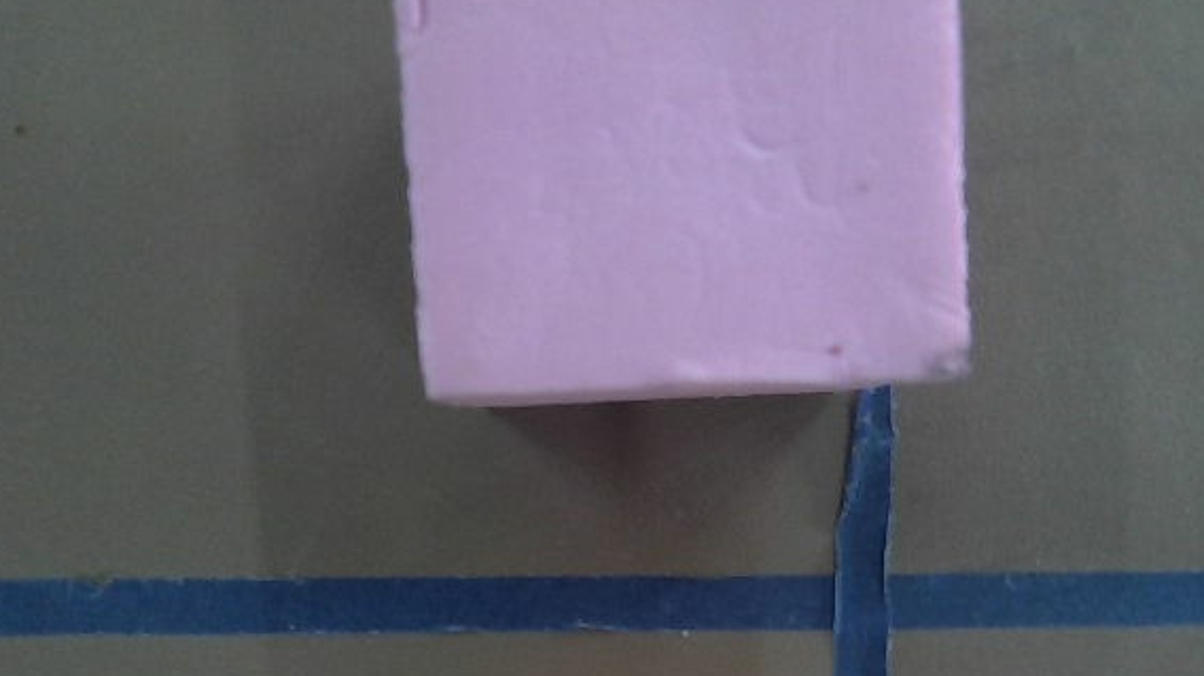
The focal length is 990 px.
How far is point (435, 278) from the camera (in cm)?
10.9
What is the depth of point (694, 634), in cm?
17.3
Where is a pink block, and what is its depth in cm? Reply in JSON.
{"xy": [687, 179], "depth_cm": 10.9}
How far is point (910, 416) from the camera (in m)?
0.17
